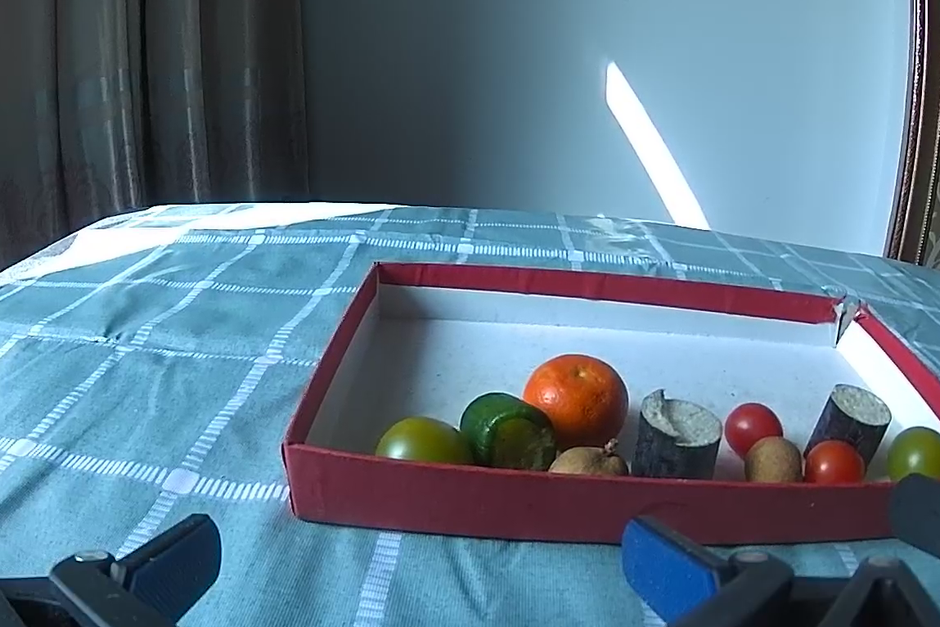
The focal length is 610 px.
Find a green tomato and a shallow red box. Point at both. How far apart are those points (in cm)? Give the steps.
Green tomato: at (420, 439), depth ≈ 21.0 cm
Shallow red box: at (424, 339), depth ≈ 34.3 cm
Difference in the image plane ≈ 4.2 cm
Depth difference = 34.3 - 21.0 = 13.3 cm
Distance = √(difference in the image plane² + depth difference²) = √(4.2² + 13.3²) = 13.9 cm
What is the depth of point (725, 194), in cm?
101.7
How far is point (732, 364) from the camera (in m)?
0.33
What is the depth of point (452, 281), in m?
0.36
